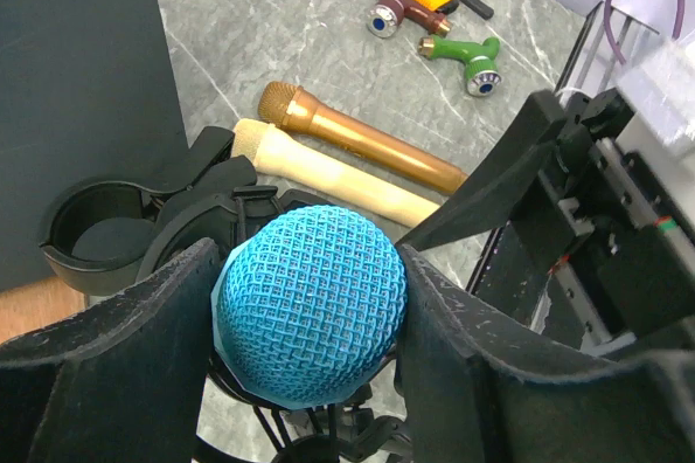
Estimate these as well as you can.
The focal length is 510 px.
<question>How much is the width of the blue microphone at (307, 298)?</question>
<answer>About 1.9 in</answer>
<question>Give the depth of the blue microphone at (307, 298) relative to the camera.</question>
<answer>About 4.4 in</answer>
